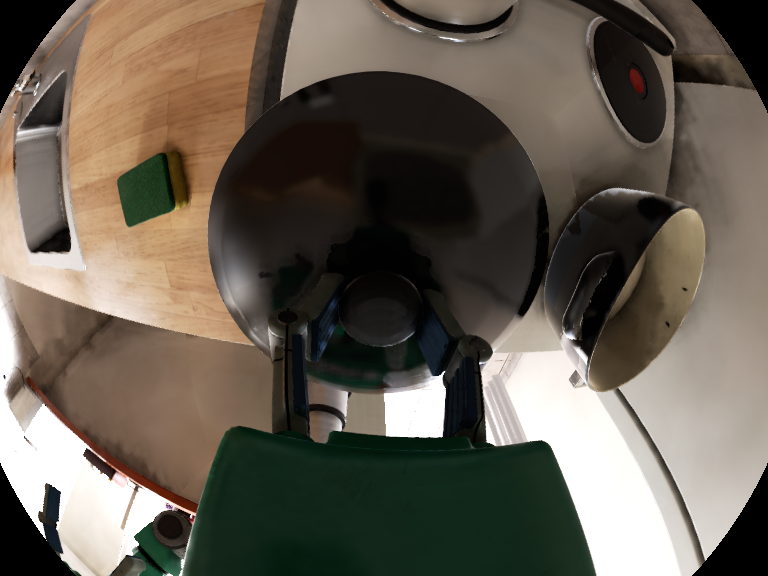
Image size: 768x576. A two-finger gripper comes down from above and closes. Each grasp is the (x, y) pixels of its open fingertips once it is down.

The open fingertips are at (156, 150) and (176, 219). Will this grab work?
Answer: Yes

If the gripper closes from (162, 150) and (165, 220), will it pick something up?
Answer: Yes

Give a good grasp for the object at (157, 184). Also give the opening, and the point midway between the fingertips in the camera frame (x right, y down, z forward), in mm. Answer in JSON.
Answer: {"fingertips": [[149, 154], [163, 223]], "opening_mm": 86, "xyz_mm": [-262, -113, 191]}

